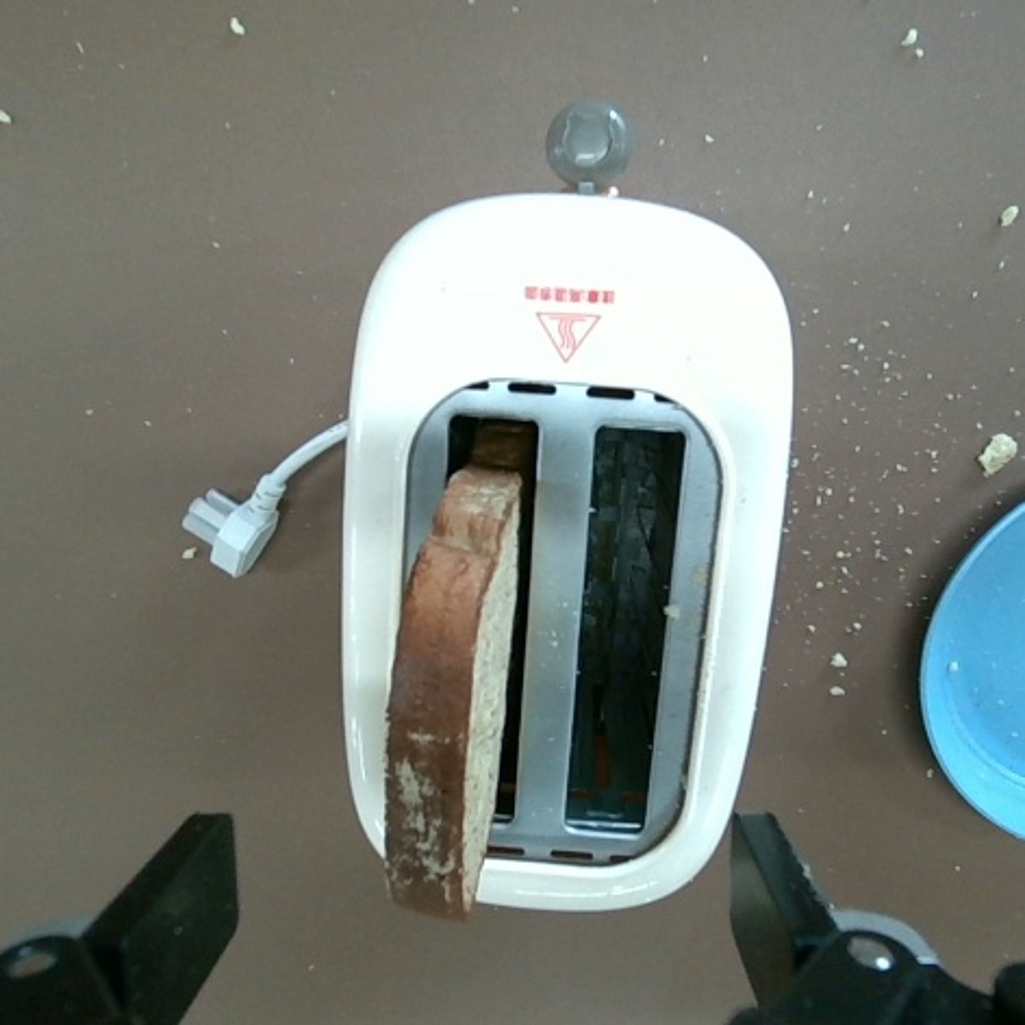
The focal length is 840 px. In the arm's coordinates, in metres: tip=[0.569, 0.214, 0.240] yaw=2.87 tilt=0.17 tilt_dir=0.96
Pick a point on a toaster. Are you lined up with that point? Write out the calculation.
Toaster: at (741, 415)
Going straight down, the gripper lands at: (522, 643)
Error right in the picture ≈ 0.062 m
Error up in the picture ≈ 0.068 m
Picture right, in the arm's axes = (cos(yaw), sin(yaw)) = (cos(2.87), sin(2.87)) = (-0.963, 0.268)
Picture up, in the arm's axes = (-sin(yaw), cos(yaw)) = (-0.268, -0.963)
Move = error right × picture right + error up × picture up = 0.062 × (-0.963, 0.268) + 0.068 × (-0.268, -0.963) = (-0.078, -0.049) m
Goal = tip + move = (0.569, 0.214) + (-0.078, -0.049) = (0.491, 0.165) m
Distance to move = √((-0.078)² + (-0.049)²) = 0.092 m
Lined up (within 0.02 m)? 0.092 ≥ 0.02, so no
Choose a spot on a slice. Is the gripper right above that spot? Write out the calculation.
Slice: at (452, 702)
Going straight down, the gripper lands at: (522, 643)
Error right in the picture ≈ -0.010 m
Error up in the picture ≈ 0.016 m, after correcting for the viewing angle (in raw pixels, the point is below the landing spot)
Picture right, in the arm's axes = (cos(yaw), sin(yaw)) = (cos(2.87), sin(2.87)) = (-0.963, 0.268)
Picture up, in the arm's axes = (-sin(yaw), cos(yaw)) = (-0.268, -0.963)
Move = error right × picture right + error up × picture up = -0.010 × (-0.963, 0.268) + 0.016 × (-0.268, -0.963) = (0.005, -0.018) m
Goal = tip + move = (0.569, 0.214) + (0.005, -0.018) = (0.574, 0.196) m
Distance to move = √(0.005² + (-0.018)²) = 0.019 m
Lined up (within 0.02 m)? 0.019 < 0.02, so yes
